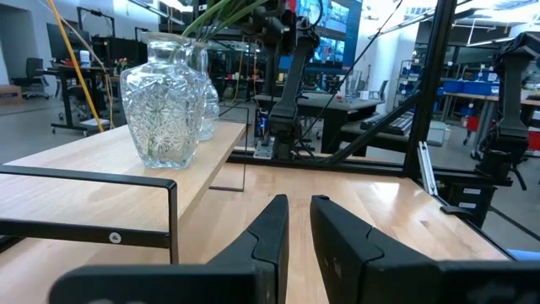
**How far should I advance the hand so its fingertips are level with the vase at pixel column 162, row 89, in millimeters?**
Approximately 153 millimeters.

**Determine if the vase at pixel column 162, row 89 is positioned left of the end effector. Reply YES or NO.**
YES

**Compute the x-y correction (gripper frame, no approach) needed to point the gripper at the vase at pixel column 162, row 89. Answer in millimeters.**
Left: 109 millimeters and up: 27 millimeters.

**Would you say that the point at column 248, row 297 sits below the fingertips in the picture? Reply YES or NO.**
YES.

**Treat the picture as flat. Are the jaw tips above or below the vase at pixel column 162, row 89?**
Below.

